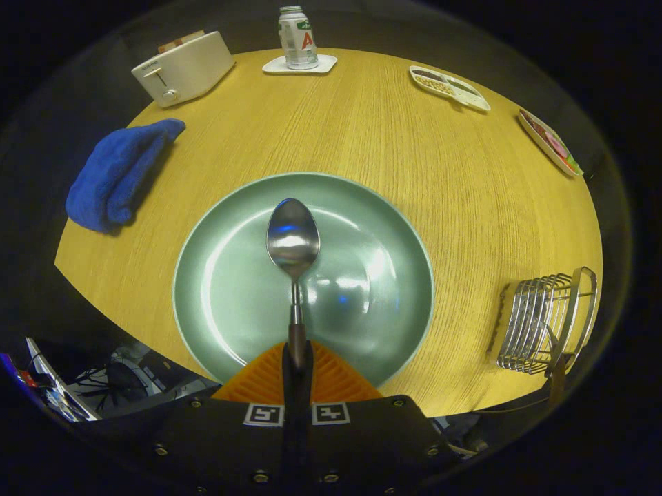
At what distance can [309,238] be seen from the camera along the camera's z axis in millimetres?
167

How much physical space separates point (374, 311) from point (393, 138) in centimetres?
21.9

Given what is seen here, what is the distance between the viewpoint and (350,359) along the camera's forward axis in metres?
0.15

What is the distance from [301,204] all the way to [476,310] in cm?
20.0

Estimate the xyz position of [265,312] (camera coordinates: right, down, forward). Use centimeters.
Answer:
(-5.3, 6.1, 16.9)

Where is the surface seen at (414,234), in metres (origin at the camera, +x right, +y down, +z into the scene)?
(0.062, -0.012, 0.158)

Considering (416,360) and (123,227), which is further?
(123,227)

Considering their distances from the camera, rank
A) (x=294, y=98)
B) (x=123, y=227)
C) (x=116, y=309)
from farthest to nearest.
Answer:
1. (x=294, y=98)
2. (x=123, y=227)
3. (x=116, y=309)

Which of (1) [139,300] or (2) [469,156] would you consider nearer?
(1) [139,300]

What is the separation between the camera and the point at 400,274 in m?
0.17

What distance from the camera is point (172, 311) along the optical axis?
6.45 inches

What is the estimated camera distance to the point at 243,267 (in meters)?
0.18

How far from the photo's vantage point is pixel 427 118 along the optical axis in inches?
9.58

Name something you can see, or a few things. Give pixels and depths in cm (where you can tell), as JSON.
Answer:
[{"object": "white coaster", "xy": [327, 65]}, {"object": "wire cutlery holder", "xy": [543, 320]}, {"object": "white toaster", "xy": [183, 67]}, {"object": "metal spoon", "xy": [293, 238], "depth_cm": 16.4}, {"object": "folded blue cloth", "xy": [119, 176]}, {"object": "pale green plate", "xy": [212, 289], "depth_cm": 16.8}]

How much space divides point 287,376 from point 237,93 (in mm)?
434

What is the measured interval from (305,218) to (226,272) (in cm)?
8.6

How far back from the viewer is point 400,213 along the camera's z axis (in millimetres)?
162

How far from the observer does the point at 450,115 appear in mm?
249
